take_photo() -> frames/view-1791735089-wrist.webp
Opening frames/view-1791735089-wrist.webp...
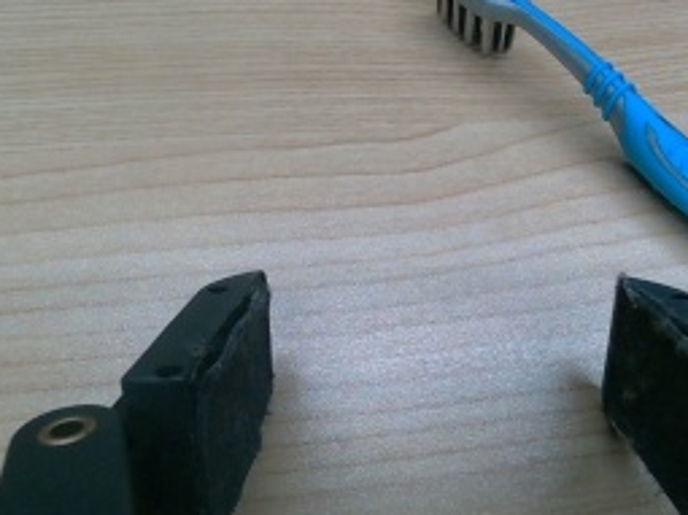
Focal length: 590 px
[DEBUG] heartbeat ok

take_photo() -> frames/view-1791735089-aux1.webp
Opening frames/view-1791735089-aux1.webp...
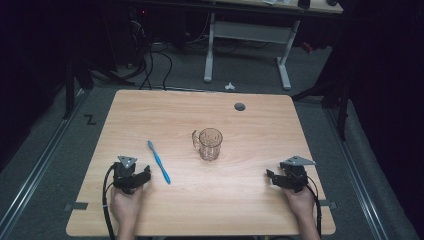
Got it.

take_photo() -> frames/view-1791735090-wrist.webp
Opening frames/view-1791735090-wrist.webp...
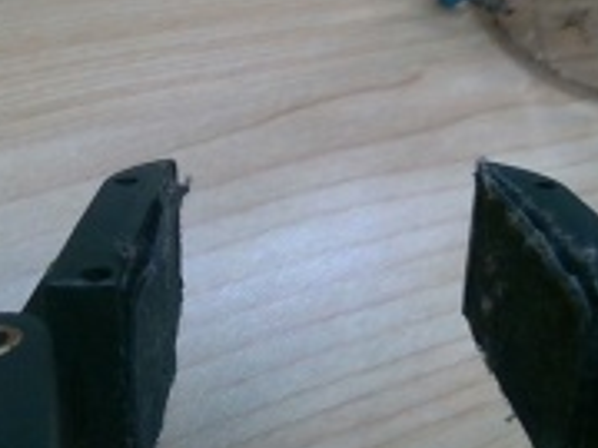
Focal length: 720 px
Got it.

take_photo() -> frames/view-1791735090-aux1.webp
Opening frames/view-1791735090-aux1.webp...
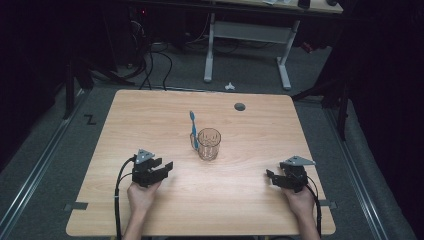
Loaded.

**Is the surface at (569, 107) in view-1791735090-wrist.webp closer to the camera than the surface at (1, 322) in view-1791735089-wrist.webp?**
no

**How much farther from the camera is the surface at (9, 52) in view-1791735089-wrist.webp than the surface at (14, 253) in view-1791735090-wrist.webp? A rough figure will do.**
0.03m

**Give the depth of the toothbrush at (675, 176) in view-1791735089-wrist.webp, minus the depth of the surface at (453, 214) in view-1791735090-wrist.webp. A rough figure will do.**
-0.05m

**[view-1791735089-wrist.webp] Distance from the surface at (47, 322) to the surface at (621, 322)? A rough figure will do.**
0.10m

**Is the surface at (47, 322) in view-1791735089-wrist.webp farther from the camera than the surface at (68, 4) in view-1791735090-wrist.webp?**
no

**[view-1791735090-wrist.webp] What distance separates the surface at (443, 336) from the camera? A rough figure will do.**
0.15m

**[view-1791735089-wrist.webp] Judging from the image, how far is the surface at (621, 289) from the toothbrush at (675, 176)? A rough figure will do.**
0.05m

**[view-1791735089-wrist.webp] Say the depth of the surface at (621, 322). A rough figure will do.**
0.08m

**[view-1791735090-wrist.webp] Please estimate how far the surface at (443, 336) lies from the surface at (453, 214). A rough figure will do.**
0.03m

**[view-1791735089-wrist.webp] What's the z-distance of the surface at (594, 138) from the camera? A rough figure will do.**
0.14m

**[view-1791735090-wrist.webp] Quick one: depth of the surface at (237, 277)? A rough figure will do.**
0.14m

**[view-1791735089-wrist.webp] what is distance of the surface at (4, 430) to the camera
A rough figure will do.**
0.11m

